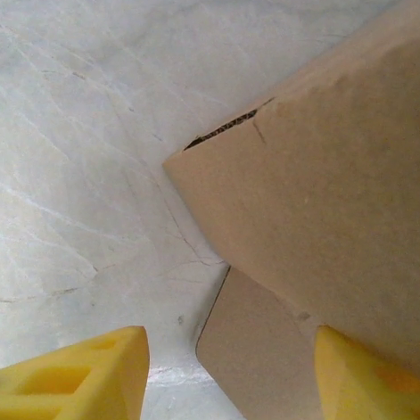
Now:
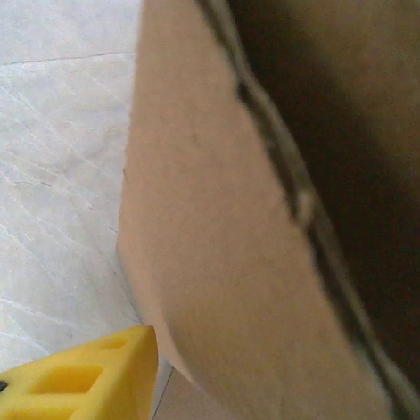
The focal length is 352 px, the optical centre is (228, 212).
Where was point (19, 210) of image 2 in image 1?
[50, 107]
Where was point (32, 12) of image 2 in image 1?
out of view
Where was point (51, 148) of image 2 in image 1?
[83, 29]
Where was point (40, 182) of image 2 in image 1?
[72, 73]
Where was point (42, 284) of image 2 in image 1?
[80, 193]
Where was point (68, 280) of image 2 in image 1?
[108, 190]
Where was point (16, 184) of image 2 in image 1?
[44, 73]
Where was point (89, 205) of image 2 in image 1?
[130, 106]
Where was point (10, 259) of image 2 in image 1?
[44, 163]
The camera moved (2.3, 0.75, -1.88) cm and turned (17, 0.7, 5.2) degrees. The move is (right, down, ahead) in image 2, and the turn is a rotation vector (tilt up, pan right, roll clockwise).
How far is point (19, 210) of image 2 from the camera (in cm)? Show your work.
Same point in image 1: (50, 107)
Lens distortion: small
Corrected for the turn = (50, 107) rotated by (-17, -0.7, -5.2) degrees = (47, 230)
Parallax in x = 47 - 19 = 28 px
Pixels from centre = 47 - 228 = -181 px
Depth = (focal length * move right - pixels from centre * move ahead) / parallax = (352 * 2.3 - (-181) * (-1.88)) / 28 = (809.6 - 340.28) / 28 = 469.32 / 28 = 16.8 cm
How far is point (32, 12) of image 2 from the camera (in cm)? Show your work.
Same point in image 1: out of view, so can't triangulate
Estimated depth ~ 18.5 cm
